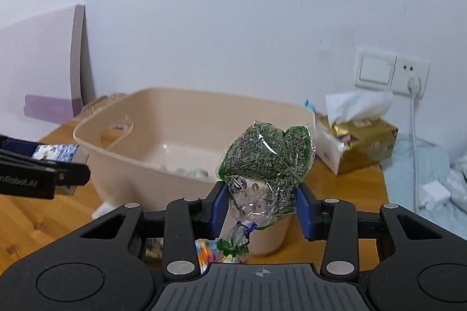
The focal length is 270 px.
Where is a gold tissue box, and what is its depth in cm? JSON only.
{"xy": [358, 144], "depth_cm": 41.6}
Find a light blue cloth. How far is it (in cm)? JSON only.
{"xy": [456, 220], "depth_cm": 40.2}
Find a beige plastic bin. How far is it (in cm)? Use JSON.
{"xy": [185, 129], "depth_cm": 45.8}
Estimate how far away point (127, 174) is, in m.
0.257
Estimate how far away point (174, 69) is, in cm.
67.3
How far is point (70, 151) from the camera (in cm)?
19.2
